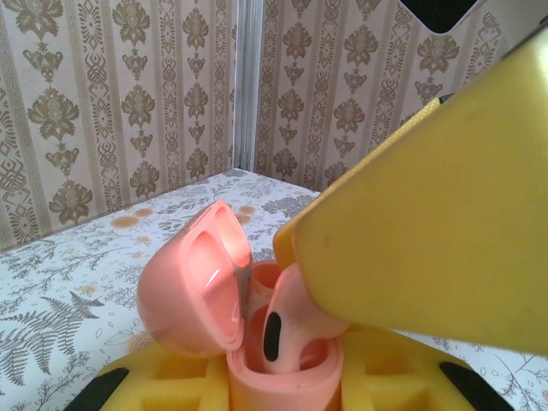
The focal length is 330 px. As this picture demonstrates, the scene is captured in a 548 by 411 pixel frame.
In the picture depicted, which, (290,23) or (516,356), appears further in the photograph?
(290,23)

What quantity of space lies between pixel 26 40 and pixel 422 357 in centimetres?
55.4

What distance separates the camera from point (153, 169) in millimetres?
651

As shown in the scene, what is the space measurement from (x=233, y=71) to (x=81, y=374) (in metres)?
0.667

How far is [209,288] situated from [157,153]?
63.6cm

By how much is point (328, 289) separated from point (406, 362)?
0.099 ft

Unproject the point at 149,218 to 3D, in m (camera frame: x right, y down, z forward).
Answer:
(-0.209, 0.021, 0.547)

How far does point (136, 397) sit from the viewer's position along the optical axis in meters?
0.055

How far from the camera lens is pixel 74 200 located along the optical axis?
20.91 inches

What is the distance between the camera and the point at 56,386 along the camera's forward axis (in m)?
0.272

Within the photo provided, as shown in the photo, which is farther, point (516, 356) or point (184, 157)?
point (184, 157)

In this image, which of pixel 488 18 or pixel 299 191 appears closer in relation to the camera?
pixel 488 18

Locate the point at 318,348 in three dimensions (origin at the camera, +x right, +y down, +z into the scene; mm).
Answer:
(8, 27, 63)

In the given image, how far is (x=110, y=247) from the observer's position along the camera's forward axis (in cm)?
46.1

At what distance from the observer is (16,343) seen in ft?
1.003

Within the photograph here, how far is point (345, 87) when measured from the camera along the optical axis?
684 millimetres

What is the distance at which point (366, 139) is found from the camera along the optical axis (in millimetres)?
693
